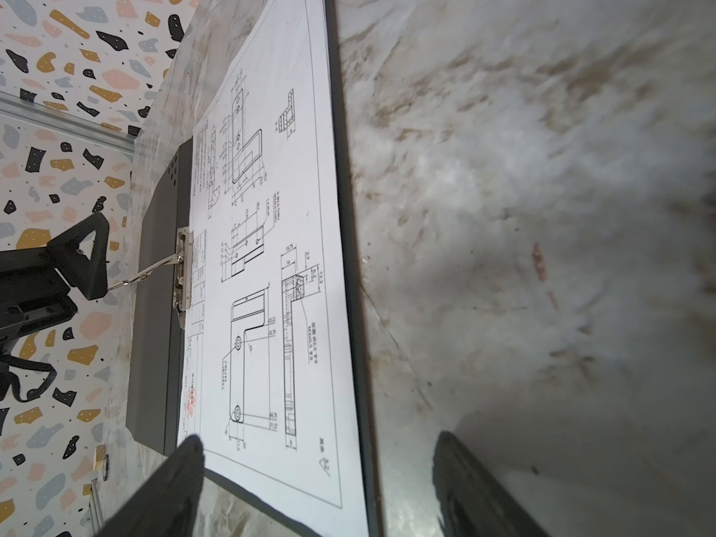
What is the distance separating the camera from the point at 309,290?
0.153m

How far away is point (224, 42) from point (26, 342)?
27.46 inches

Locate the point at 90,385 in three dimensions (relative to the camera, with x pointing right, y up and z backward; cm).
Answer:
(-59.6, -24.3, -62.6)

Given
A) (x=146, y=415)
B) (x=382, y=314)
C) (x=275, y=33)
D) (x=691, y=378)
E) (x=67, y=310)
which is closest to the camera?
(x=691, y=378)

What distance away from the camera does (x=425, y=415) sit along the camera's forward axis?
106 mm

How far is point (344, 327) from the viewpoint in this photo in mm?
134

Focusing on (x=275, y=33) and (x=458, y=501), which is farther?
(x=275, y=33)

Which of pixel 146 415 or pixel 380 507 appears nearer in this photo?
pixel 380 507

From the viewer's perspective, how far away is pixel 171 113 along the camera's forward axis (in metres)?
0.434

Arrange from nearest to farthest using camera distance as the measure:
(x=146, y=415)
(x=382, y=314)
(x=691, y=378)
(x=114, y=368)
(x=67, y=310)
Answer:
(x=691, y=378), (x=382, y=314), (x=67, y=310), (x=146, y=415), (x=114, y=368)

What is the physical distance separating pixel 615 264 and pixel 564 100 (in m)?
0.042

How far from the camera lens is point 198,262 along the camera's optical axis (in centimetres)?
26.9

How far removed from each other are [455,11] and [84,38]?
2.122 feet

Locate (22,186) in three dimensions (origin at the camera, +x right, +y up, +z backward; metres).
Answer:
(-0.706, 0.162, -0.576)

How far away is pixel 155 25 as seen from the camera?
45.2cm

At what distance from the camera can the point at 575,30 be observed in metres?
0.090

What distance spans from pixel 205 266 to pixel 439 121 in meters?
0.217

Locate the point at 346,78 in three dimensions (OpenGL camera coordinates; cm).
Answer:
(-0.7, 8.7, -15.5)

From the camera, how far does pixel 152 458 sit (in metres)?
0.312

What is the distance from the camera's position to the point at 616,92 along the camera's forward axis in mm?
83

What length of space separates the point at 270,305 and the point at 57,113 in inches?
32.17

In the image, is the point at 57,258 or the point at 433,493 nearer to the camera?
the point at 433,493

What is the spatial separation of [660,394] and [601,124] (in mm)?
58
